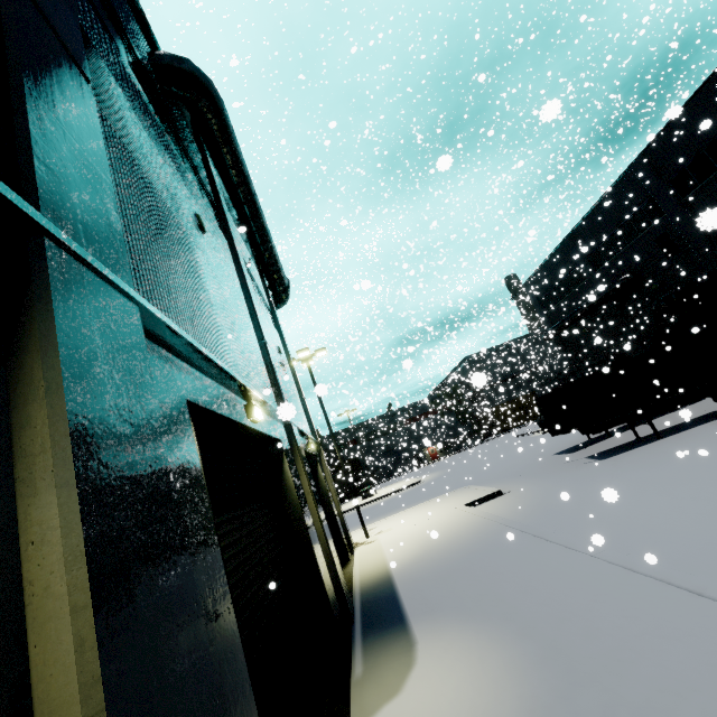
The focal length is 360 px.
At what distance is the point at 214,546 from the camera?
318cm

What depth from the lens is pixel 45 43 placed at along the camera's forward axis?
283 centimetres

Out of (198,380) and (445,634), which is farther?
(445,634)

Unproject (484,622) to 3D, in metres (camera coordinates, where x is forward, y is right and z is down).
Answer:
(6.17, 2.17, 4.54)

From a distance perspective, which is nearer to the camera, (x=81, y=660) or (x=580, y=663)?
(x=81, y=660)

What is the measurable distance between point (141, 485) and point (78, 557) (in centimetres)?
59

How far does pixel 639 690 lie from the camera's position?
3.75 metres

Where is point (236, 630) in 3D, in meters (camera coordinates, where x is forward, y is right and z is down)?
(3.04, -1.03, 2.31)

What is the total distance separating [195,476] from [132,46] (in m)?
8.96

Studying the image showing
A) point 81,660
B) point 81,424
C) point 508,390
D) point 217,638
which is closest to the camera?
point 81,660

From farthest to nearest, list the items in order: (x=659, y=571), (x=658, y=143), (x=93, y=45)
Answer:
(x=658, y=143) → (x=659, y=571) → (x=93, y=45)

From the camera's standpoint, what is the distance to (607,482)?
40.7 ft

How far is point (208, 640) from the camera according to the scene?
2578 mm

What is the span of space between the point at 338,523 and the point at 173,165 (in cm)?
1390

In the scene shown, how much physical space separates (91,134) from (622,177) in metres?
31.6

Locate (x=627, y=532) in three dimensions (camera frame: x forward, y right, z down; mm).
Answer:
(8062, 6059, 3918)

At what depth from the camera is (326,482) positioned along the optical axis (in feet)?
53.7

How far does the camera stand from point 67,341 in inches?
73.2

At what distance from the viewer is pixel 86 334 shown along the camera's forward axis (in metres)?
2.04

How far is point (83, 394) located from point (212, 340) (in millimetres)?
3779

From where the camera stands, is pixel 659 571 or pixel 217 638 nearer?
pixel 217 638

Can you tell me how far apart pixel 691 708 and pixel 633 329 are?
102 ft

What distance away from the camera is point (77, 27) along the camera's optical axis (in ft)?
12.2
